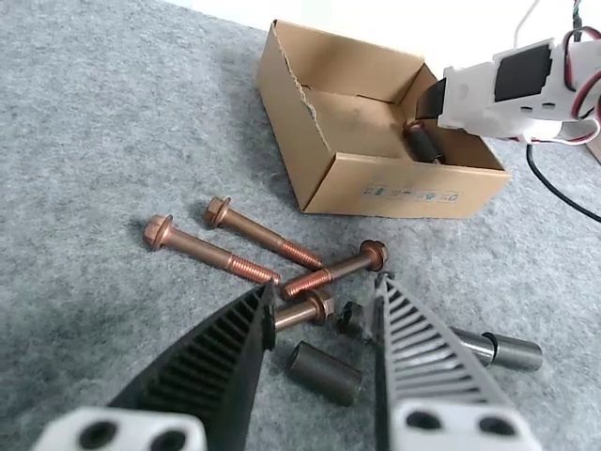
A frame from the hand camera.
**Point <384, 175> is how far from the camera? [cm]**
It's about 26.3 cm away.

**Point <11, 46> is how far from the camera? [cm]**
It's about 28.2 cm away.

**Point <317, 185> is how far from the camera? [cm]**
It's about 25.6 cm away.

